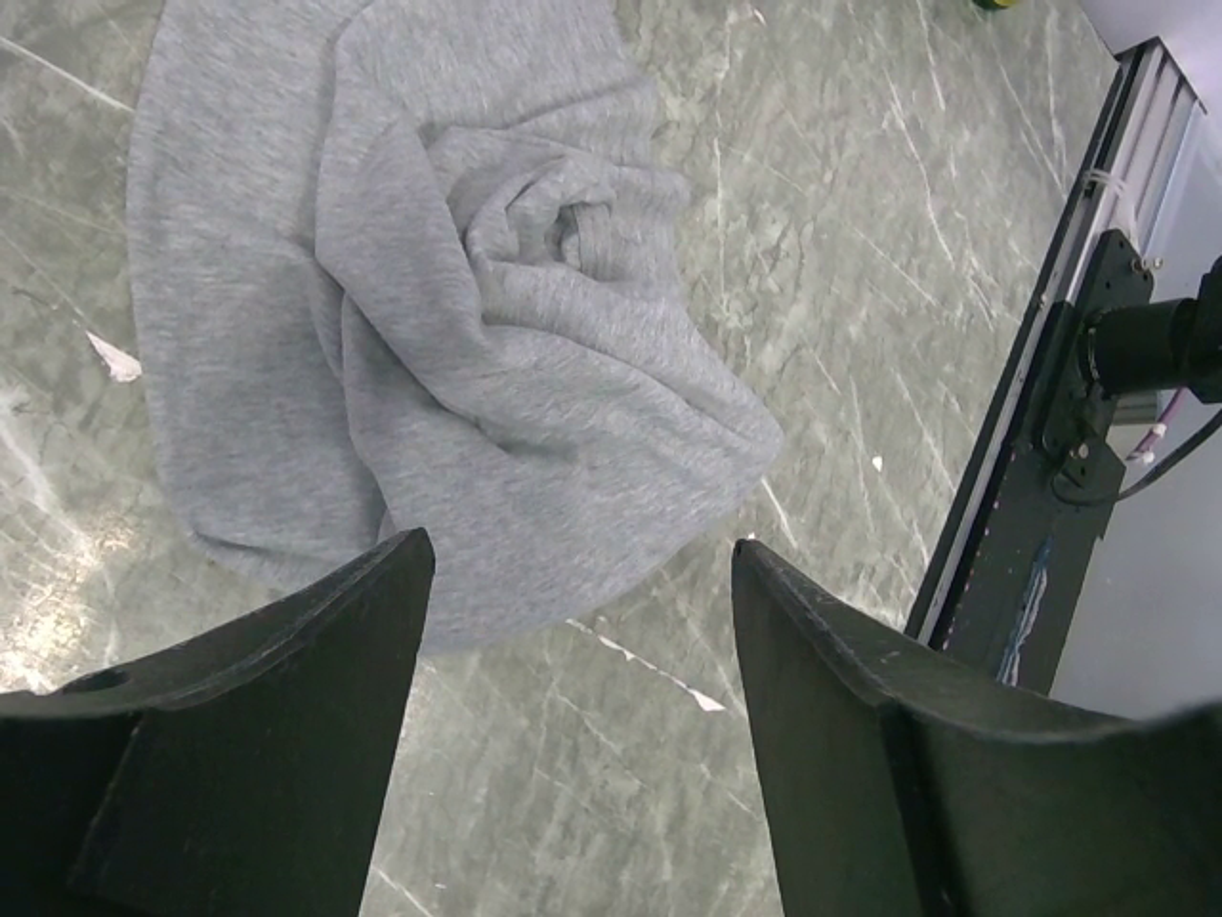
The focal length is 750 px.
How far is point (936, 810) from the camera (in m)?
0.057
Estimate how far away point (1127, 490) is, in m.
0.572
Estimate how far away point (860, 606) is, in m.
0.441
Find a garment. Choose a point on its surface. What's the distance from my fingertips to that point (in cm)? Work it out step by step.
Where the fingertips would meet: at (578, 552), depth ≈ 14.9 cm
Garment: at (413, 319), depth ≈ 25.4 cm
Ahead = object depth − fingertip depth = 25.4 − 14.9 = 10.5 cm
Right of the fingertips ≈ -6.0 cm
Down from the fingertips ≈ -6.6 cm
Straight-line distance = √(ahead² + right² + down²) = √(10.5² + (-6.0)² + (-6.6)²) = 13.8 cm
